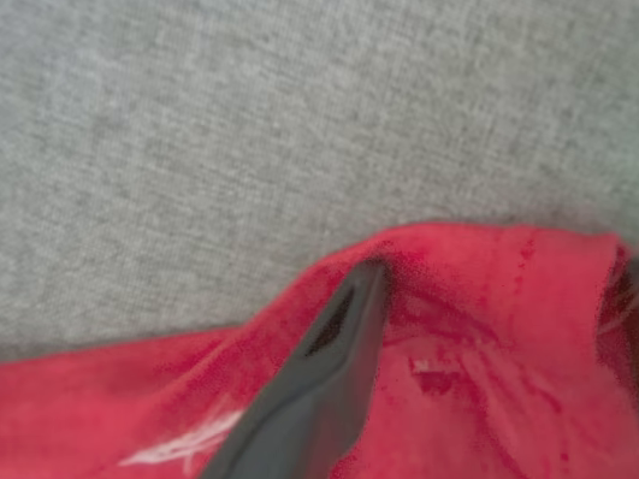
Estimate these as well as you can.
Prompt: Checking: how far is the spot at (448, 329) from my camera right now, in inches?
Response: Close to 3.8in.

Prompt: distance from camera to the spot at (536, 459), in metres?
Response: Somewhere near 0.095m.

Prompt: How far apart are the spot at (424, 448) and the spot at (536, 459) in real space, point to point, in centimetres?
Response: It comes to 2.0cm.

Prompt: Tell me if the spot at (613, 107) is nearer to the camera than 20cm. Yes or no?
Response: yes

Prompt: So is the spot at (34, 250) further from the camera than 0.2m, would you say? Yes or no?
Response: no

